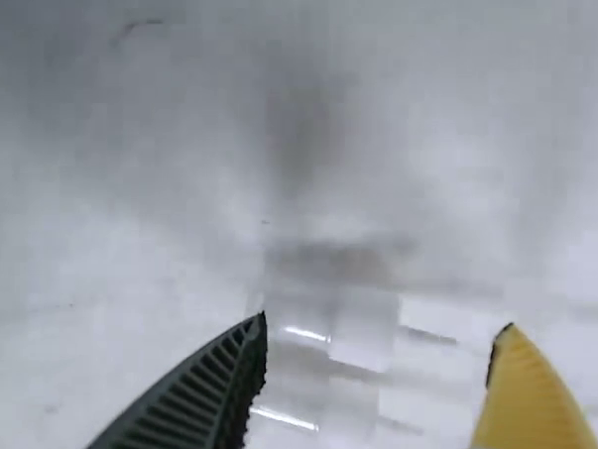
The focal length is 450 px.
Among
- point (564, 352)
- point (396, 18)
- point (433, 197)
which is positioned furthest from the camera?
point (564, 352)

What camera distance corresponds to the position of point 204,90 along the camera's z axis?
0.364 feet

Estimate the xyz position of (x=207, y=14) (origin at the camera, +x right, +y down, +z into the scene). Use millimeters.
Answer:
(-21, -47, 102)

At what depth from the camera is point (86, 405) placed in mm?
176

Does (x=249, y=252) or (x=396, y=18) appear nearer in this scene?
(x=396, y=18)

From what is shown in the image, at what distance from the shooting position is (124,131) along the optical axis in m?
0.118

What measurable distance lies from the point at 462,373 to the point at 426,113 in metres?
0.090

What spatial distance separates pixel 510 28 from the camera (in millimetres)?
99

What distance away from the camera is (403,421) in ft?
0.537

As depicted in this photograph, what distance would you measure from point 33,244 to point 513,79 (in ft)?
0.465

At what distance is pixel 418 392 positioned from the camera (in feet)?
0.511

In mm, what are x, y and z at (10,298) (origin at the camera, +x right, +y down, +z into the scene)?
(-98, 25, 152)

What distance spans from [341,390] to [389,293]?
4.4 cm

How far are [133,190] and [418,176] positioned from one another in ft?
0.257

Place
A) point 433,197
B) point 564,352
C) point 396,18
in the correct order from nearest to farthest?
point 396,18, point 433,197, point 564,352

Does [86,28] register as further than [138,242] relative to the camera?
No

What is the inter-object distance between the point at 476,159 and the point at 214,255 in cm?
7.8

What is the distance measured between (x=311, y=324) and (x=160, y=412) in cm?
6.7

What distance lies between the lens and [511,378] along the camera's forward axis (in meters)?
0.097

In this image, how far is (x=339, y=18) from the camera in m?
0.100

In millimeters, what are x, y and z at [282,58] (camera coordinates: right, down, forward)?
(-4, -39, 106)

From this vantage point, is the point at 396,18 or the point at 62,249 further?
the point at 62,249

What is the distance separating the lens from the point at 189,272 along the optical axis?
0.139m
